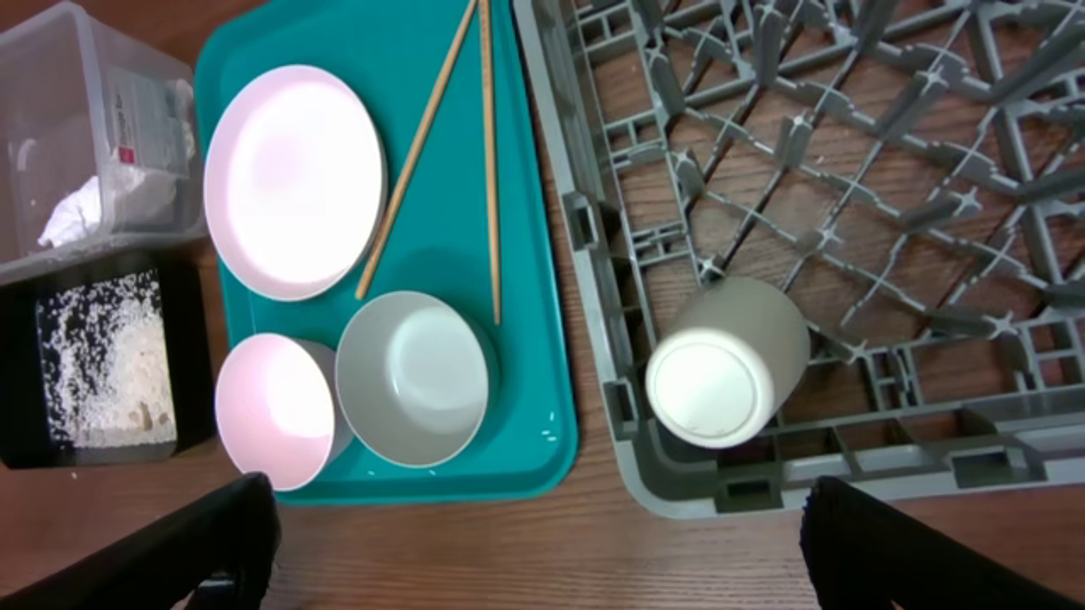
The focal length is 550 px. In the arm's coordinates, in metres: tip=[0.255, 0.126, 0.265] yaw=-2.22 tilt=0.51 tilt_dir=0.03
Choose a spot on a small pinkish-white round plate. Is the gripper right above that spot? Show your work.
Small pinkish-white round plate: at (295, 171)
Spot straight below the gripper: (660, 367)
Offset right in the picture: about -0.312 m
Offset up in the picture: about 0.127 m
Picture right, in the arm's axes = (cos(yaw), sin(yaw)) = (cos(-2.22), sin(-2.22)) = (-0.605, -0.797)
Picture up, in the arm's axes = (-sin(yaw), cos(yaw)) = (0.797, -0.605)
Move = offset right * picture right + offset up * picture up = -0.312 * (-0.605, -0.797) + 0.127 * (0.797, -0.605) = (0.290, 0.172) m
Target = tip + move = (0.255, 0.126) + (0.290, 0.172) = (0.545, 0.298) m
Length of the move = sqrt(0.290^2 + 0.172^2) = 0.337 m
Lined up (within 0.02 m)? 0.337 >= 0.02, so no
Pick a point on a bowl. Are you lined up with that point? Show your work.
Bowl: at (416, 361)
Spot straight below the gripper: (660, 367)
Offset right in the picture: about -0.195 m
Offset up in the picture: about -0.024 m
Picture right, in the arm's axes = (cos(yaw), sin(yaw)) = (cos(-2.22), sin(-2.22)) = (-0.605, -0.797)
Picture up, in the arm's axes = (-sin(yaw), cos(yaw)) = (0.797, -0.605)
Move = offset right * picture right + offset up * picture up = -0.195 * (-0.605, -0.797) + (-0.024) * (0.797, -0.605) = (0.099, 0.170) m
Target = tip + move = (0.255, 0.126) + (0.099, 0.170) = (0.354, 0.296) m
Length of the move = sqrt(0.099^2 + 0.170^2) = 0.197 m
Lined up (within 0.02 m)? 0.197 >= 0.02, so no
